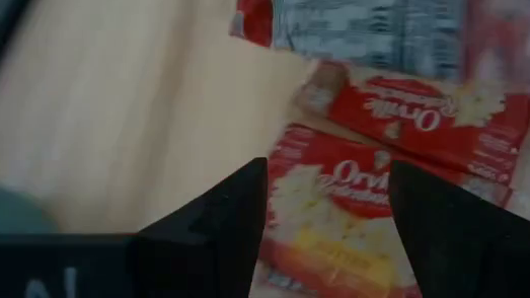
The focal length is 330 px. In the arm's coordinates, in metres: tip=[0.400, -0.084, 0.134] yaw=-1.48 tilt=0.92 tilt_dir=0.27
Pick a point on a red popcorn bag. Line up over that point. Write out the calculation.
Red popcorn bag: pixel (331, 246)
Where the gripper would land: (359, 236)
Offset right in the picture ~ -0.016 m
Offset up in the picture ~ -0.005 m
Picture right, in the arm's axes = (cos(yaw), sin(yaw)) = (cos(-1.48), sin(-1.48)) = (0.091, -0.996)
Picture up, in the arm's axes = (-sin(yaw), cos(yaw)) = (0.996, 0.091)
Move = offset right * picture right + offset up * picture up = -0.016 * (0.091, -0.996) + (-0.005) * (0.996, 0.091) = (-0.006, 0.015) m
Target = tip + move = (0.400, -0.084) + (-0.006, 0.015) = (0.394, -0.069) m
Distance to move = sqrt((-0.006)**2 + 0.015**2) = 0.016 m
Lined up before moving (within 0.02 m)? 0.016 < 0.02, so yes
